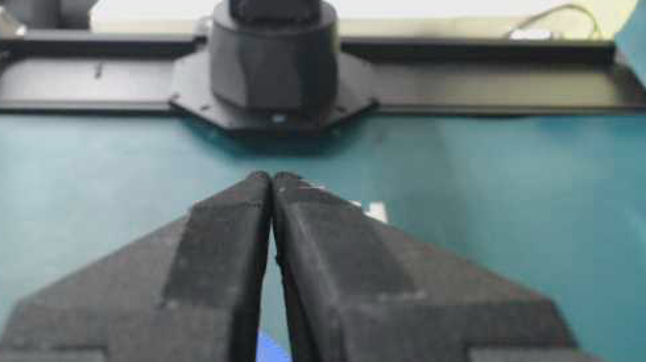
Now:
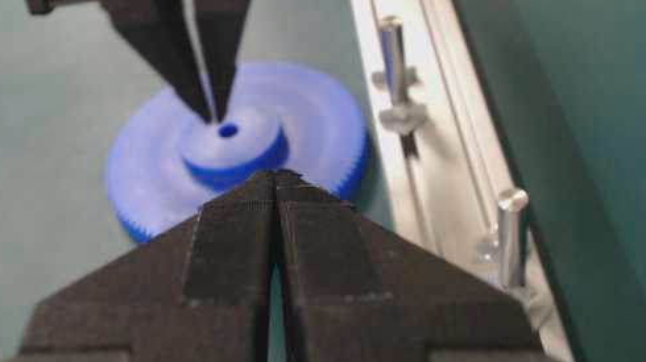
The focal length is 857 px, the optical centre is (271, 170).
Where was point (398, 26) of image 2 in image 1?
hidden
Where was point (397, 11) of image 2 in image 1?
hidden
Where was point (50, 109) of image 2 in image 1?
out of view
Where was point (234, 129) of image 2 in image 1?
out of view
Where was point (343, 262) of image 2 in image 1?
on the gripper
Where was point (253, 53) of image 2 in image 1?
hidden
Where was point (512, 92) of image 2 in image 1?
out of view
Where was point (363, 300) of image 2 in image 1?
on the gripper
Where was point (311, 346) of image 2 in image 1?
on the gripper
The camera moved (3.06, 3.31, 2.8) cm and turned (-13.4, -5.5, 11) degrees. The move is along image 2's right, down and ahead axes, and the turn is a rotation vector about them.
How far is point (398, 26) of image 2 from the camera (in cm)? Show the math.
Match in image 1: hidden, so can't triangulate
Estimated depth: about 43.7 cm
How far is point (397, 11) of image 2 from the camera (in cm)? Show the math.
Match in image 1: hidden, so can't triangulate
Estimated depth: about 54.2 cm
